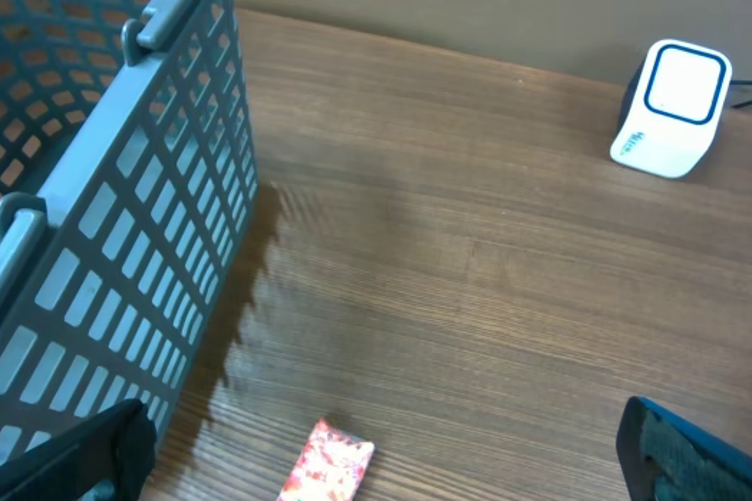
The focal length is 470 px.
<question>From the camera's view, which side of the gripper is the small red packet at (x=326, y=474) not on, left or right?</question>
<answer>Right</answer>
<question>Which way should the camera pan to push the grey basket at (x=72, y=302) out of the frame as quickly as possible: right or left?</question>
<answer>Right</answer>
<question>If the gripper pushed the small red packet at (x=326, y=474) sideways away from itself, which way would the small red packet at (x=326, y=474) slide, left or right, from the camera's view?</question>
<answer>Left</answer>
